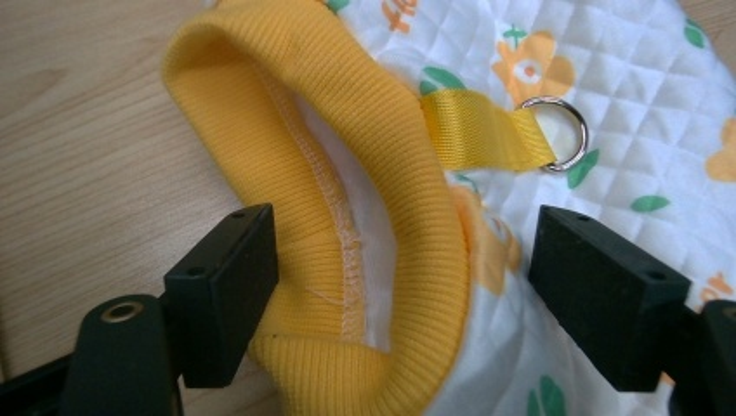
the spot at 521,42 camera distance = 126mm
the spot at 648,387 camera distance = 63mm
the spot at 282,28 camera distance = 89mm
